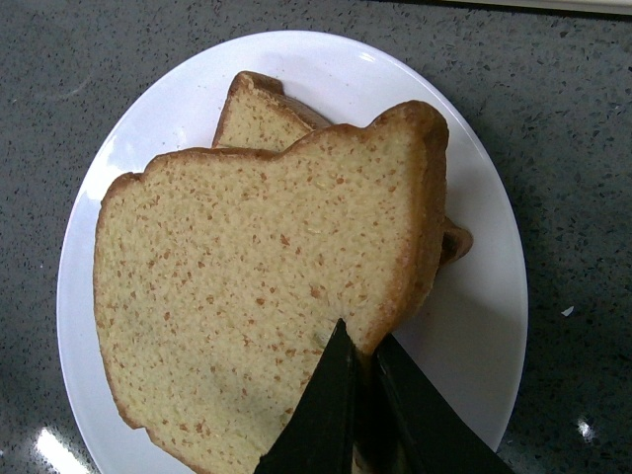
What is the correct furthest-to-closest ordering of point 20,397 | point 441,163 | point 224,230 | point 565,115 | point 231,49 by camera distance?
1. point 20,397
2. point 231,49
3. point 565,115
4. point 224,230
5. point 441,163

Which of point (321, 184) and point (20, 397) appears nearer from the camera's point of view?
point (321, 184)

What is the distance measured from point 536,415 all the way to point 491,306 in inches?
1.76

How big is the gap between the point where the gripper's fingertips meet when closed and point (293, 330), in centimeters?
1.4

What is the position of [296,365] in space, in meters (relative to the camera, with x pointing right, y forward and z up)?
(-0.005, 0.101, -0.032)

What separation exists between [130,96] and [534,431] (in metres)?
0.265

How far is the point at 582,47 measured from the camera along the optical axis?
0.138m

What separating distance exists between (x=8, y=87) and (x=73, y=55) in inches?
3.02

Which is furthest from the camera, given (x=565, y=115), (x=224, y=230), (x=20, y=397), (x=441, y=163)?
(x=20, y=397)

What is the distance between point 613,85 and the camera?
133 mm

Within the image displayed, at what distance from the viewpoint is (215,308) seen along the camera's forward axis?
119 mm

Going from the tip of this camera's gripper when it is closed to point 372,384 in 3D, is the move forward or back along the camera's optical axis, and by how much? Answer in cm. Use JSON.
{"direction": "back", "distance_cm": 1.8}

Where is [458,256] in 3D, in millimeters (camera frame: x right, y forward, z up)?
(46, 126, -5)

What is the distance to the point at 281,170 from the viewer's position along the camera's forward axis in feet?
0.344

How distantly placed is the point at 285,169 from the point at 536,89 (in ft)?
0.342

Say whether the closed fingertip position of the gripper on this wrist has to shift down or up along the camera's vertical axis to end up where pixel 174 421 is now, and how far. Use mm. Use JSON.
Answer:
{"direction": "down", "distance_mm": 38}

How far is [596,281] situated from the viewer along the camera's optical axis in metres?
0.130

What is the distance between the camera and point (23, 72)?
11.54 inches

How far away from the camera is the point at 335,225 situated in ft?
0.310

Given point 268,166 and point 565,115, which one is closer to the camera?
point 268,166

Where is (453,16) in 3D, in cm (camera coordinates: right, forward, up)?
(5.6, 15.9, 9.2)

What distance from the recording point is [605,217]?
0.429 feet

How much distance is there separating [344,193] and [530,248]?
0.085 metres

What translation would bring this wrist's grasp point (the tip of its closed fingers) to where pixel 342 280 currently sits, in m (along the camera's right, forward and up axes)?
(-0.002, -0.008, 0.013)

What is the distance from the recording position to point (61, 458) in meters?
0.233

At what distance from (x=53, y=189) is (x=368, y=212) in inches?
10.14

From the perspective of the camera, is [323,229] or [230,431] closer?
[323,229]
